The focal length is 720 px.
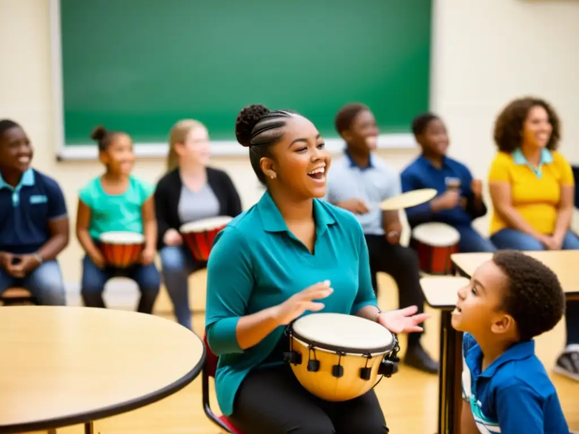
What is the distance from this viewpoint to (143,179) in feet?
16.8

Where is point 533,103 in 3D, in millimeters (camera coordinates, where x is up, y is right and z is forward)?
(610, 1313, 3850)

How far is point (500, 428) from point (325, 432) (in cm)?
43

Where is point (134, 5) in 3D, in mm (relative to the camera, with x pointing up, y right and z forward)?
(1455, -1066, 4930)

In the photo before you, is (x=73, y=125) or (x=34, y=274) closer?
(x=34, y=274)

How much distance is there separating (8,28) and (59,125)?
2.38ft

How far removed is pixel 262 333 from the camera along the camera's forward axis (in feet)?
5.48

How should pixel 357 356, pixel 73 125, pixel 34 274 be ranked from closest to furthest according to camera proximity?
pixel 357 356 → pixel 34 274 → pixel 73 125

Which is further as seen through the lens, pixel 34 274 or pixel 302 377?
pixel 34 274

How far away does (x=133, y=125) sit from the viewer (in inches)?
200

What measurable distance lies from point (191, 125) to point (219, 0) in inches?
53.4

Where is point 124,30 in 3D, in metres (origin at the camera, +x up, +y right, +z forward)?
(1.29, -1.14, 4.95)

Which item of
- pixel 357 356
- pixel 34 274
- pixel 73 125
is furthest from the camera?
pixel 73 125

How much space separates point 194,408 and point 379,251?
1200 mm

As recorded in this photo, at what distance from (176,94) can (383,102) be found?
4.96ft

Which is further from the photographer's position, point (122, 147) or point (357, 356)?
point (122, 147)

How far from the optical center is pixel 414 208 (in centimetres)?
381

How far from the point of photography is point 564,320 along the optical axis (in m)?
3.84

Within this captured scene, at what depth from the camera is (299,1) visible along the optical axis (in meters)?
5.09

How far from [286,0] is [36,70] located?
5.91 feet

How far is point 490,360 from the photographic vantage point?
189 centimetres

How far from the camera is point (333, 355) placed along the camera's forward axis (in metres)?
1.62

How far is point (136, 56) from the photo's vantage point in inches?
197
